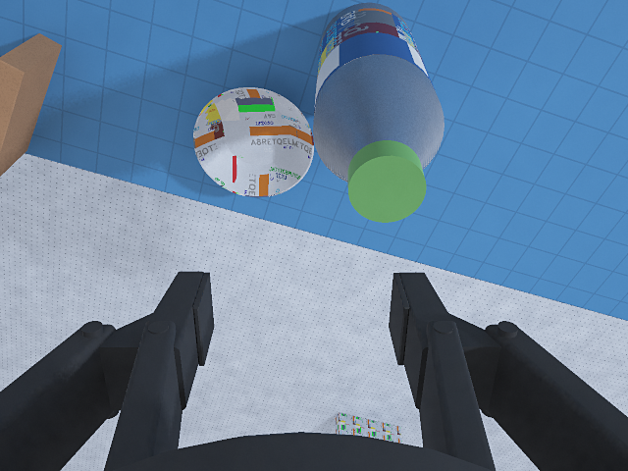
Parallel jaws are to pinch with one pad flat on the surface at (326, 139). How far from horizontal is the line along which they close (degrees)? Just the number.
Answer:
27
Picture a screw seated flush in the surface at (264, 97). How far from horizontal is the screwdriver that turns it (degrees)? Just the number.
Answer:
43
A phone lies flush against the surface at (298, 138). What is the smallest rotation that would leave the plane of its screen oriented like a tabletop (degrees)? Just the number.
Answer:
46
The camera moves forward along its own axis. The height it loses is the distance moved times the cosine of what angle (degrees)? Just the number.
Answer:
36
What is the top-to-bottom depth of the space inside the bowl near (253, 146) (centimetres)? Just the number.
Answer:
2
